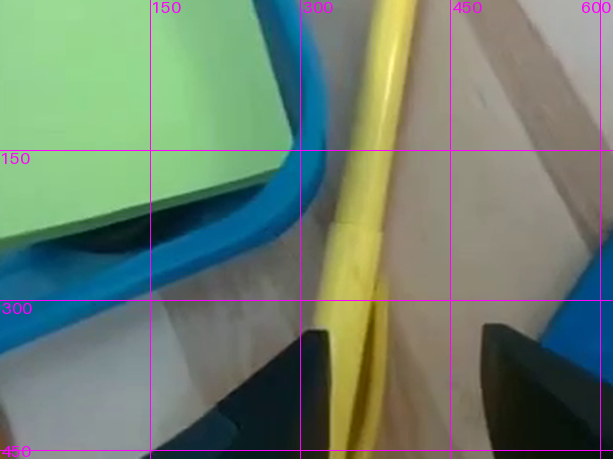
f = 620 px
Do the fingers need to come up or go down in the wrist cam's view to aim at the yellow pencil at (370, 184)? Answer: up
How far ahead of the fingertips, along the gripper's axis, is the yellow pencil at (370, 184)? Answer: about 0.032 meters
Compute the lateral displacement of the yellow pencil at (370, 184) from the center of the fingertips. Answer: left 0.005 meters
